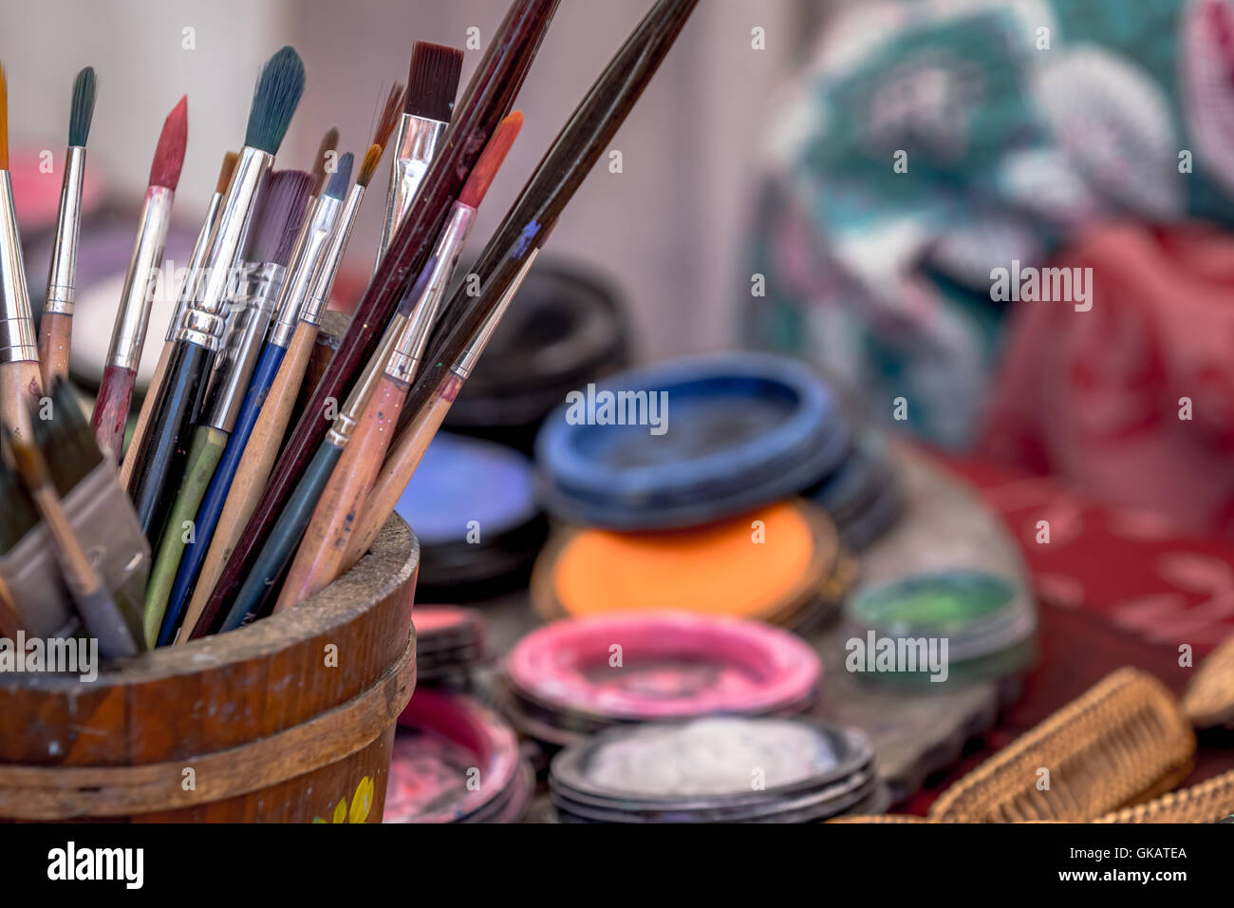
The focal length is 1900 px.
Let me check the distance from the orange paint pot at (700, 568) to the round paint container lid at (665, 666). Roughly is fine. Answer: 73 mm.
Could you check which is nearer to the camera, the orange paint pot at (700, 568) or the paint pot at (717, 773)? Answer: The paint pot.
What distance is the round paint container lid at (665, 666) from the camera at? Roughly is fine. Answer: 508 mm.
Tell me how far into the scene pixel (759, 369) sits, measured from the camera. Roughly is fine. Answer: 652 mm.
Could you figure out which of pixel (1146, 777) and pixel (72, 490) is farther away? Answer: Pixel (1146, 777).
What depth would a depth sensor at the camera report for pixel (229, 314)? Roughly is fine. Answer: 349 mm.
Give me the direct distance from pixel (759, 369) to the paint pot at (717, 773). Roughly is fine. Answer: 253 mm.
